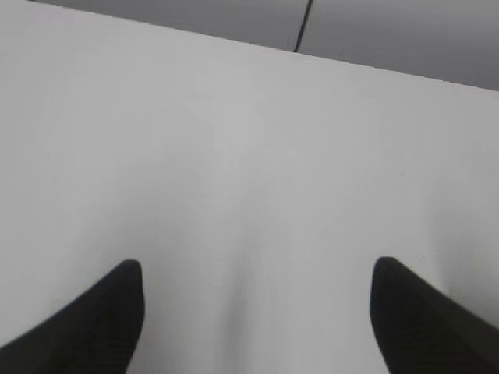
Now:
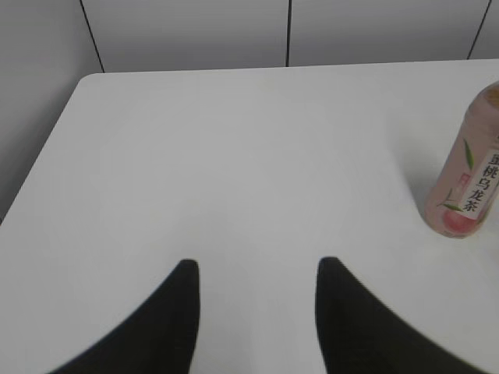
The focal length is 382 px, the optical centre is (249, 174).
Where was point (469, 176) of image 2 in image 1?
out of view
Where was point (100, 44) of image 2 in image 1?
out of view
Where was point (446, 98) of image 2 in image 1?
out of view
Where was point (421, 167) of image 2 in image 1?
[478, 283]
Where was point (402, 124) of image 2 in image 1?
[456, 191]
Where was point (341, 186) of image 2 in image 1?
[356, 299]
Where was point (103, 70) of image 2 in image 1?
out of view
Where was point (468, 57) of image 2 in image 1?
out of view
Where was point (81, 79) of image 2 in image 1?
out of view
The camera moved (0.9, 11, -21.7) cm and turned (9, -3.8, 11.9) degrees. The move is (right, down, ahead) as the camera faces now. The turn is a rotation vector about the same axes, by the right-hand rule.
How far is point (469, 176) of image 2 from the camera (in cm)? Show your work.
In image 1: out of view, so can't triangulate
Depth ≈ 39.1 cm
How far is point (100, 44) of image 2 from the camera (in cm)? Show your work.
In image 1: out of view, so can't triangulate
Depth ≈ 77.7 cm
